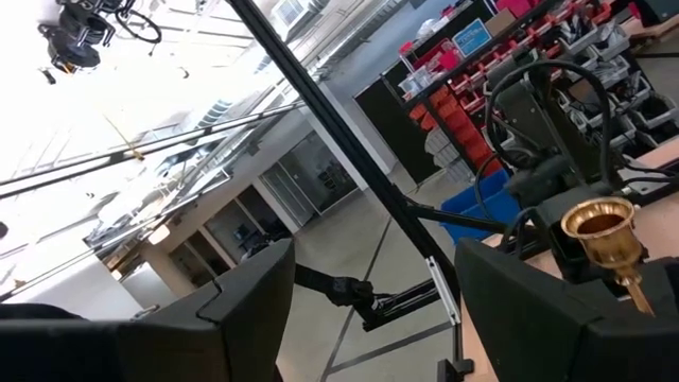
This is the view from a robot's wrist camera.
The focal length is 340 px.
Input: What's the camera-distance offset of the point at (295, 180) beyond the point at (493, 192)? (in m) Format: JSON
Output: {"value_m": 3.0}
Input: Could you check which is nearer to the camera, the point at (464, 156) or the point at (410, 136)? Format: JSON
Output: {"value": "point at (464, 156)"}
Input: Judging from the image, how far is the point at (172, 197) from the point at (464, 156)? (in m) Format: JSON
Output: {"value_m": 4.3}
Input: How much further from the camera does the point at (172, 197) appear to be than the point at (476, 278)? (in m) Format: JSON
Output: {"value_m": 5.0}
